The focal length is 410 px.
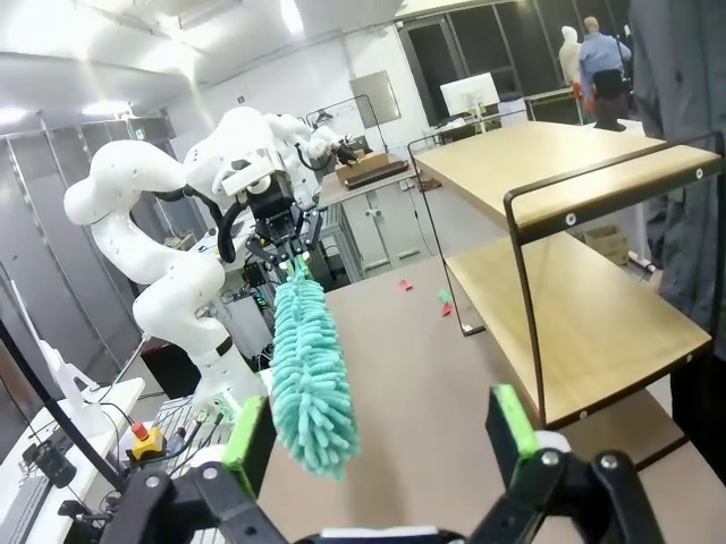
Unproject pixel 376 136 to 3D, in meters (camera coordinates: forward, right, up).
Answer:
(5.846, 0.191, 2.200)

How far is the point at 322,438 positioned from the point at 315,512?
27.2cm

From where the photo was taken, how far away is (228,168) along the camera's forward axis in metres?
0.59

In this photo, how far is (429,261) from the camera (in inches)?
42.57

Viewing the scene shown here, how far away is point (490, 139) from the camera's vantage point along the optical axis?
535mm

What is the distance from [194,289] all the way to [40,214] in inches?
135.54

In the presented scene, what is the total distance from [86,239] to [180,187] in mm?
3751

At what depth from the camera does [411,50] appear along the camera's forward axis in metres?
5.54

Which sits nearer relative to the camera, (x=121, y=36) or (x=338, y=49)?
(x=121, y=36)

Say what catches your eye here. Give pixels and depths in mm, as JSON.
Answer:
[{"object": "rack", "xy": [568, 261], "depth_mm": 529}]

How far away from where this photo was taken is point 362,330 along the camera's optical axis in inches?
34.78

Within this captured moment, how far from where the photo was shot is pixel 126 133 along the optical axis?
14.422 ft

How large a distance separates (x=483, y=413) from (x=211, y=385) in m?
0.66

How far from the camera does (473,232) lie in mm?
3423

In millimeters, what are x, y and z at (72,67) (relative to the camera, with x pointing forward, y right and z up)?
(2256, -2255, 1674)

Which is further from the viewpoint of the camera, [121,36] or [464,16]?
[464,16]

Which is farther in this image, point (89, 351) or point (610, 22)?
point (610, 22)

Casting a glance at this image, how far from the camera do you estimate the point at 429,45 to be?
5534 mm
